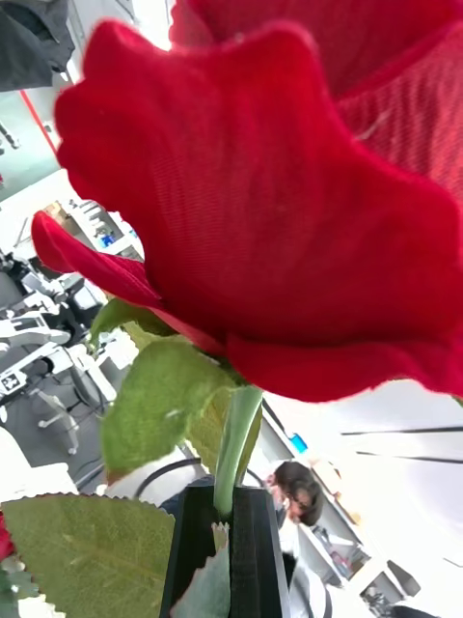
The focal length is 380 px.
Q: Roughly how far is the spot at pixel 338,564 from the spot at pixel 41,456 in the actual scene? Use m. Roughly is fine.
A: 3.9 m.
Q: From the camera, how far is the spot at pixel 55,419? Use m. Roughly is fine.
A: 3.4 m.
Q: Which has more distance from the camera: the spot at pixel 41,456 or the spot at pixel 406,443?
A: The spot at pixel 406,443.
